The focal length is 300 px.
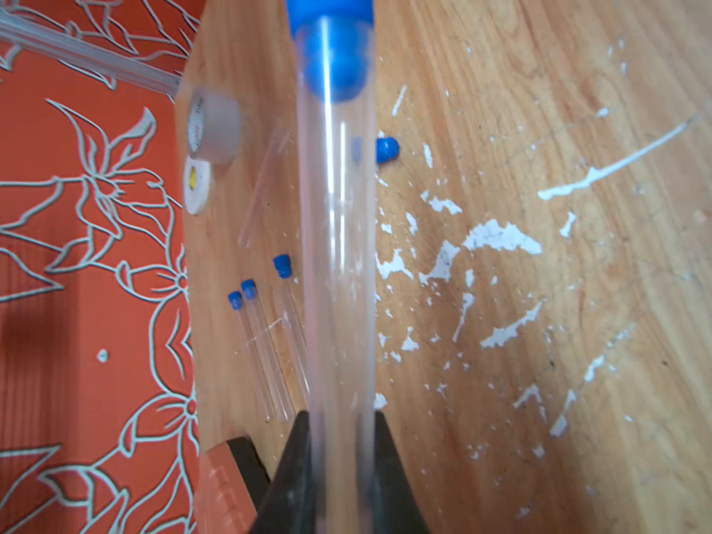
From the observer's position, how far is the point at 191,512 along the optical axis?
535mm

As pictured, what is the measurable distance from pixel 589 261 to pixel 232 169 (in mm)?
419

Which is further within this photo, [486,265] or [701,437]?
[486,265]

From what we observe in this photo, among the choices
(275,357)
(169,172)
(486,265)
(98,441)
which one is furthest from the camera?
(169,172)

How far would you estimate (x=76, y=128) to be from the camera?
574 mm

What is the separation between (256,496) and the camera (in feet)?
1.04

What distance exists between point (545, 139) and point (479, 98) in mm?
43

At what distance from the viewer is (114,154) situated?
1.991 ft

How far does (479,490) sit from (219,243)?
42.9cm

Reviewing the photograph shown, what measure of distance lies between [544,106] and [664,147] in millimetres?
48

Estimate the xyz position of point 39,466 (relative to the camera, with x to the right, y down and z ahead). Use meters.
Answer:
(-0.462, 0.272, 0.432)

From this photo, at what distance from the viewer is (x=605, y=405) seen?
0.13 meters

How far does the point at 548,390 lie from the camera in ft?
0.47

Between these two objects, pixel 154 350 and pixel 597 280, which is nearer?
pixel 597 280

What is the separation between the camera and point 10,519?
403 millimetres

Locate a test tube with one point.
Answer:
(337, 231)

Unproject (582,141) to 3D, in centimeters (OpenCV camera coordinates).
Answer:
(9.8, -5.1, 13.1)

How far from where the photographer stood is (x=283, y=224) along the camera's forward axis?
316 millimetres
